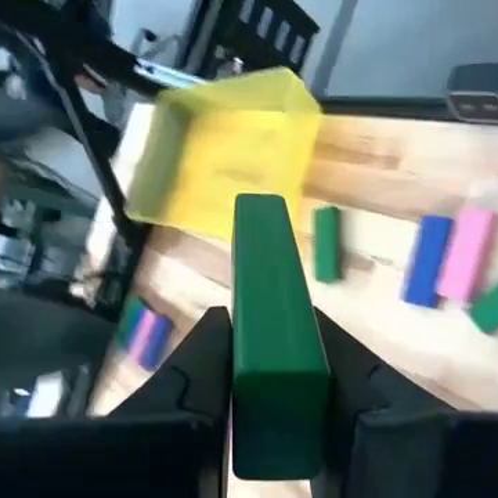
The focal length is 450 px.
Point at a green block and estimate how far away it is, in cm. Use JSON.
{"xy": [281, 368], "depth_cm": 6.9}
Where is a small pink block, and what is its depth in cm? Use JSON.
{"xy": [475, 220], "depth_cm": 35.3}
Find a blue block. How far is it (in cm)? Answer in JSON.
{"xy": [435, 228], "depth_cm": 37.4}
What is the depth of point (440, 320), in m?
0.369
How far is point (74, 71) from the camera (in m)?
0.561
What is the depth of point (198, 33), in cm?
68.6
